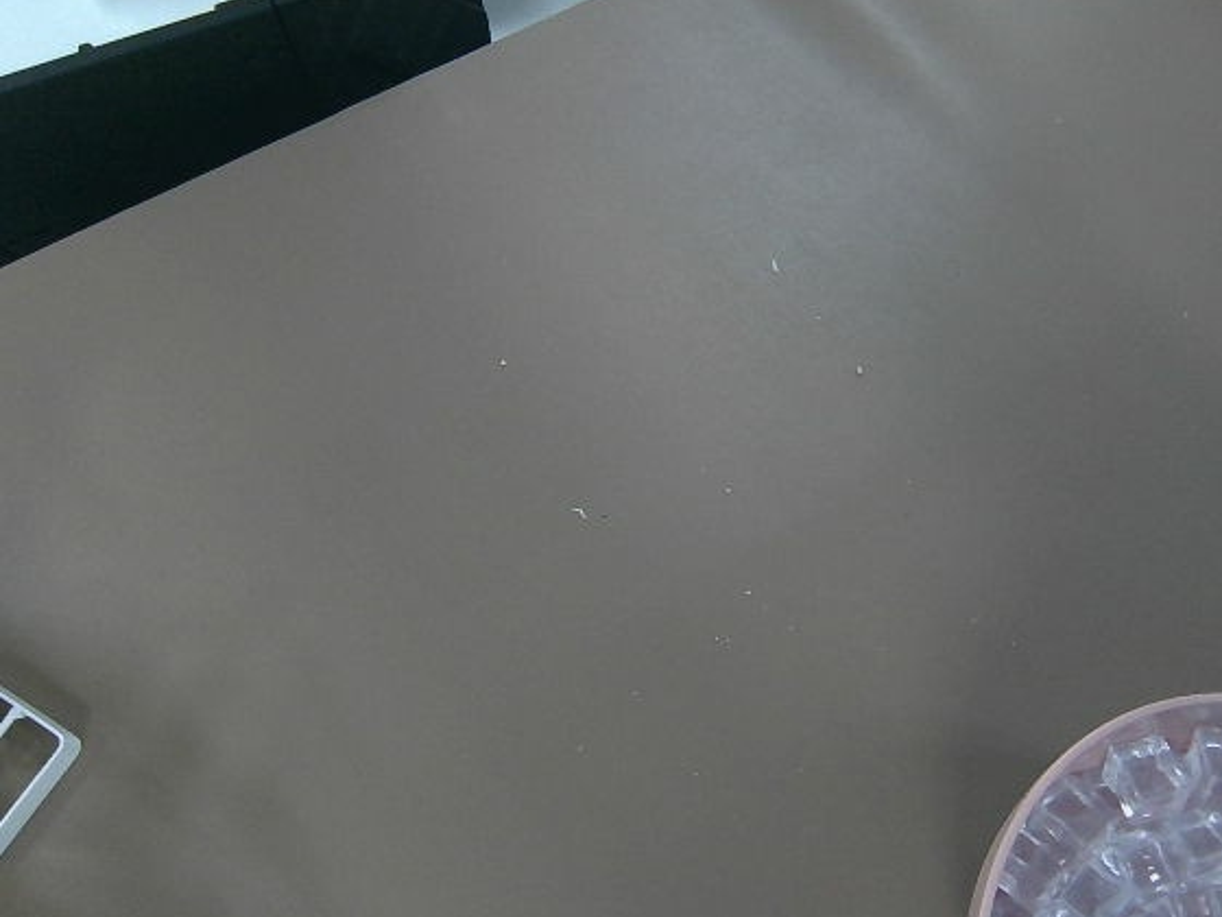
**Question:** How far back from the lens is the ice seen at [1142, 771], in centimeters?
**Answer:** 37.0 cm.

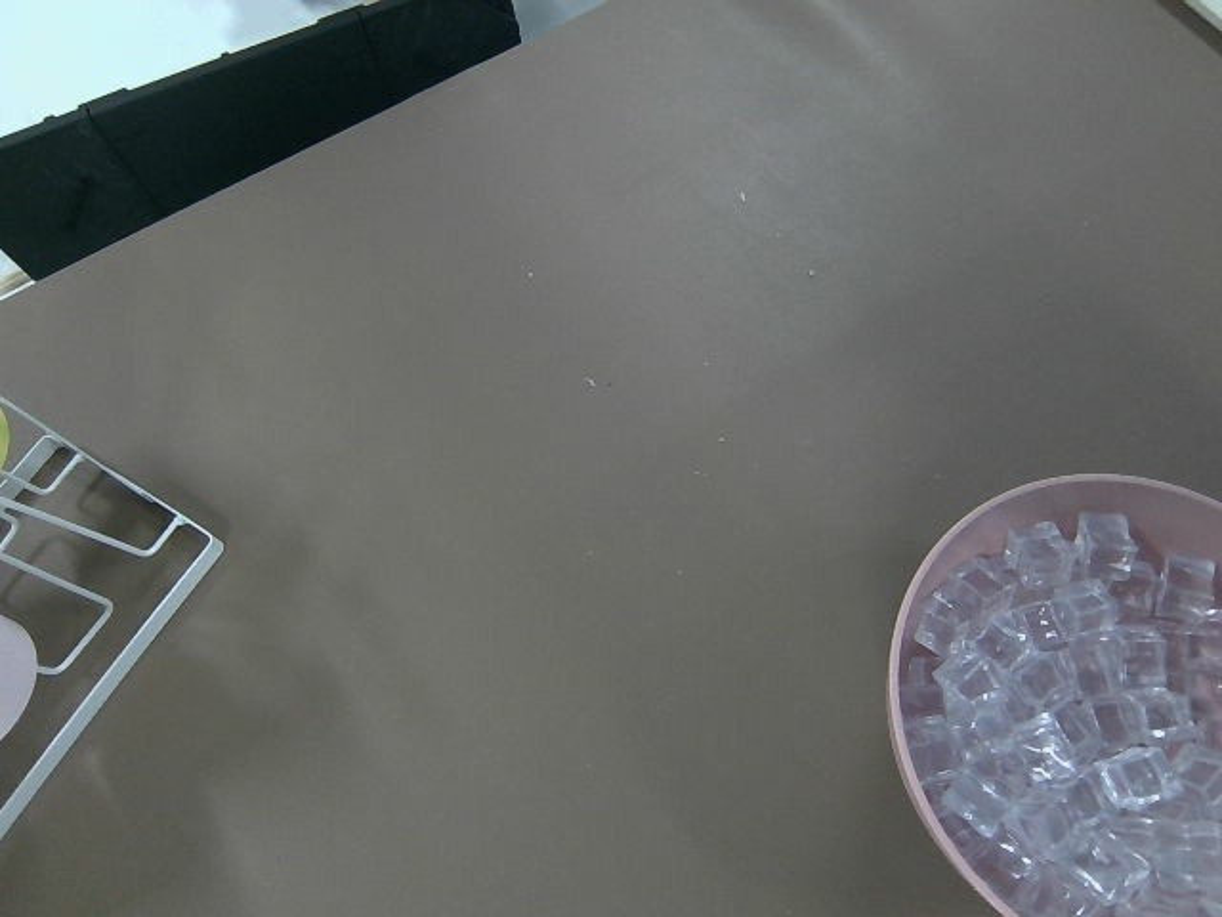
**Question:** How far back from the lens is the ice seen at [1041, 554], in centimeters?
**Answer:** 40.9 cm.

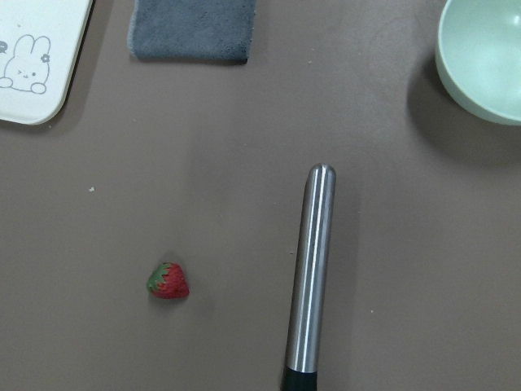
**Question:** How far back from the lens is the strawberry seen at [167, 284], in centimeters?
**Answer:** 32.0 cm.

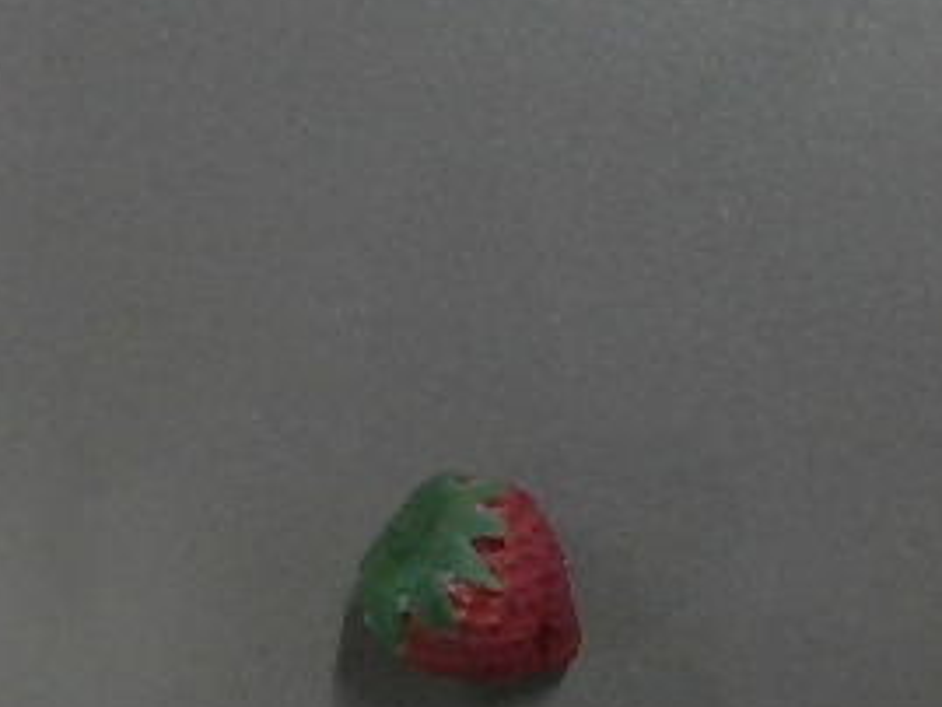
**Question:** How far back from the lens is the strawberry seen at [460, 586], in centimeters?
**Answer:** 23.8 cm.

